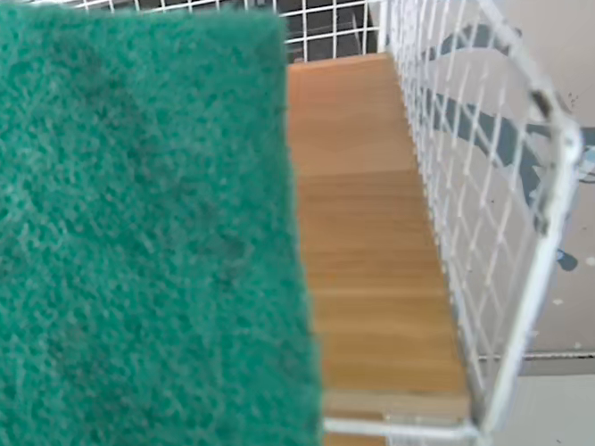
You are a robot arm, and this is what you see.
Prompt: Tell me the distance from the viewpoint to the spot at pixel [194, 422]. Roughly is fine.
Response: ~8 centimeters

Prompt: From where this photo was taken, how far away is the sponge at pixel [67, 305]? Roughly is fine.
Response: ~8 centimeters

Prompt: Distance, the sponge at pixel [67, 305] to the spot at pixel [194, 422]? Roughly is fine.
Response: ~2 centimeters

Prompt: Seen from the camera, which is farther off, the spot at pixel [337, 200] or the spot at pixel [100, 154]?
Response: the spot at pixel [337, 200]

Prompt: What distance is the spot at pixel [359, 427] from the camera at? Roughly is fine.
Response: ~17 centimeters

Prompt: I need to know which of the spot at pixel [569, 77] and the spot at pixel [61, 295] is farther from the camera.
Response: the spot at pixel [569, 77]

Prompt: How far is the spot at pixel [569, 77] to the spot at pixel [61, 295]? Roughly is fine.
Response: ~56 centimeters

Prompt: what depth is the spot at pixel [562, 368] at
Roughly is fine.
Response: ~72 centimeters

